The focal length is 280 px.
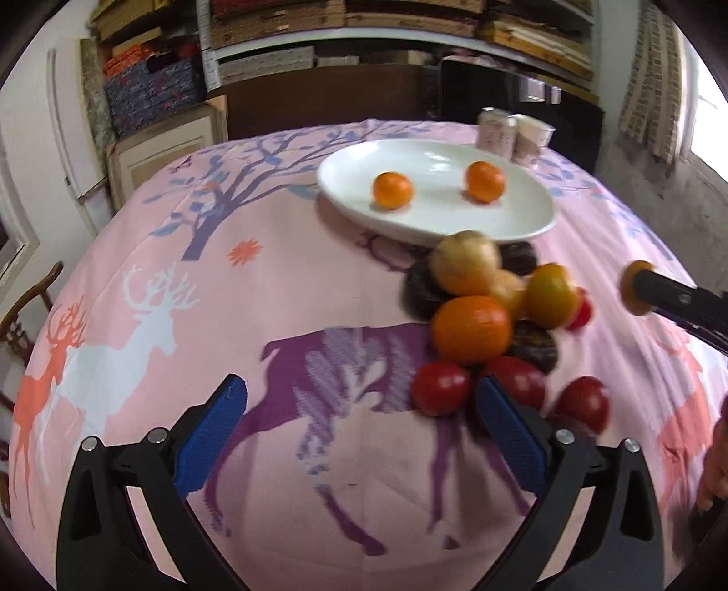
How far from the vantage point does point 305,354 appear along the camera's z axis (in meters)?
0.164

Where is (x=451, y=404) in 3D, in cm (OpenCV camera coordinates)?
(4.4, 5.1, 12.3)

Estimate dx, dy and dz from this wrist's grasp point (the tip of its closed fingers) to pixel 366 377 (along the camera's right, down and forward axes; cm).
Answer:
(0.4, 0.9, 2.3)

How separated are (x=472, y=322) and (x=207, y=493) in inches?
6.44

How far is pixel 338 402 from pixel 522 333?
113 millimetres

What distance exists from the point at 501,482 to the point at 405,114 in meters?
1.219

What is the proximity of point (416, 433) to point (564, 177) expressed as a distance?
0.480 meters

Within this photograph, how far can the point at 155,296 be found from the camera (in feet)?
0.646

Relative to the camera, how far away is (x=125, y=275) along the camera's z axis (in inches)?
8.16

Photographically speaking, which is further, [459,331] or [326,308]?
[326,308]

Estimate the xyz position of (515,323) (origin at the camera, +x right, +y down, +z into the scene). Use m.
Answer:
(0.094, 0.014, 0.151)

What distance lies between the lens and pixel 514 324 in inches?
5.90

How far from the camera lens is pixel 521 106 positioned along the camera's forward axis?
1.671 m

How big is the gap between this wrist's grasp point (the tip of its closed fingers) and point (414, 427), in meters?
0.042

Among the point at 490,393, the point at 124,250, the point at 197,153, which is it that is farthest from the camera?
the point at 197,153

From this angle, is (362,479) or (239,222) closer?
(362,479)

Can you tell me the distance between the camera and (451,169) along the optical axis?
33.3 cm

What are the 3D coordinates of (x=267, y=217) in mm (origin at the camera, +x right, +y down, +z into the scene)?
(-94, -84, 266)

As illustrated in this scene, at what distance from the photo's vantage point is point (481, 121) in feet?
1.159

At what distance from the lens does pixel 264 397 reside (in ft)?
0.474

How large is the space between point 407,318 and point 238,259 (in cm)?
15.1

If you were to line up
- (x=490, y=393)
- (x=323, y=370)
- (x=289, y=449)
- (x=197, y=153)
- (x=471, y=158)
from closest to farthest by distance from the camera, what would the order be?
(x=490, y=393), (x=289, y=449), (x=323, y=370), (x=471, y=158), (x=197, y=153)

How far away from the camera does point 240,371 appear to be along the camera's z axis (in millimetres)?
155

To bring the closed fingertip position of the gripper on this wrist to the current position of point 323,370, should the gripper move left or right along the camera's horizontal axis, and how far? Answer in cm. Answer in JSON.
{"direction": "left", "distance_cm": 2.1}

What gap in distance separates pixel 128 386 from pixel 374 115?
1175 mm

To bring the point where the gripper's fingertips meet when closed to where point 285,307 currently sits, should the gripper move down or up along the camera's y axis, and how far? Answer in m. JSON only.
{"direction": "up", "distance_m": 0.030}
